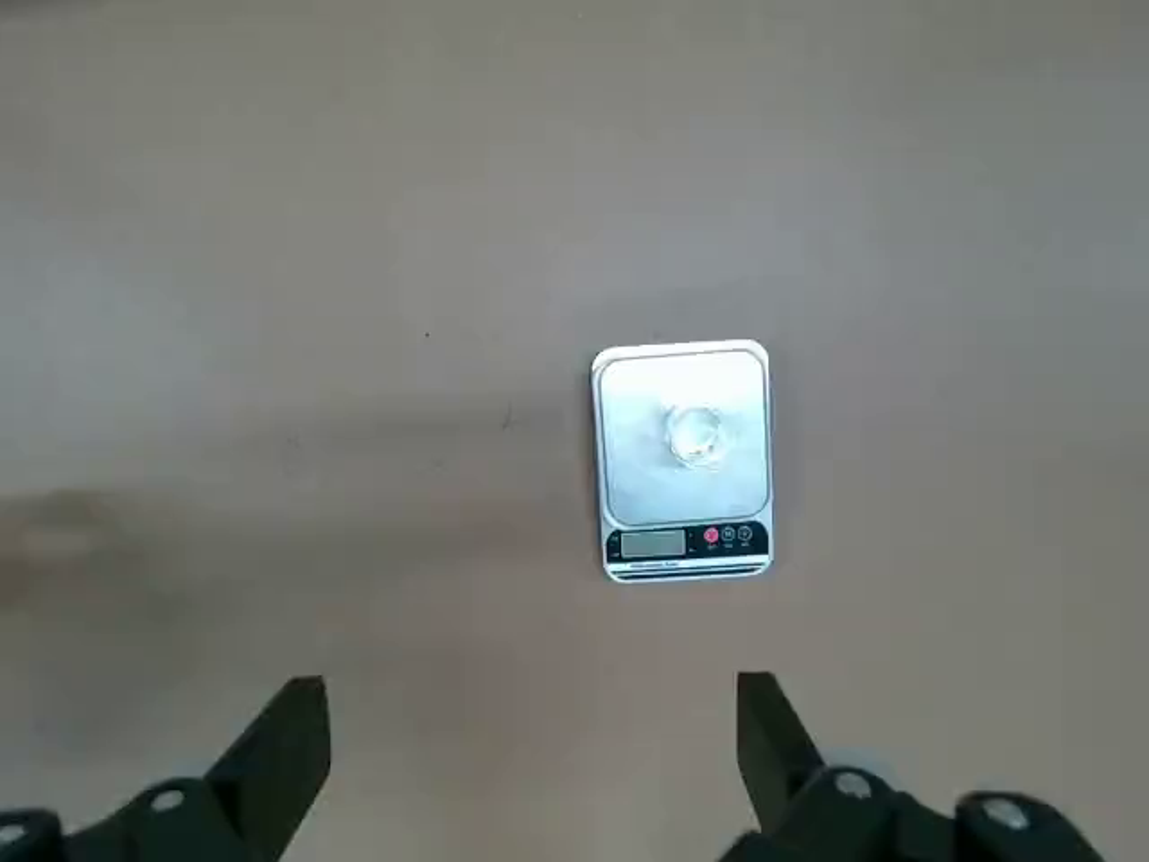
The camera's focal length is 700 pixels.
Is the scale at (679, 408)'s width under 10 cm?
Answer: Nope
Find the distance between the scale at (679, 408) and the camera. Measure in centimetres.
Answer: 56.7 cm
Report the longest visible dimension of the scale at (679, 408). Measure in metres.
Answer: 0.198 m
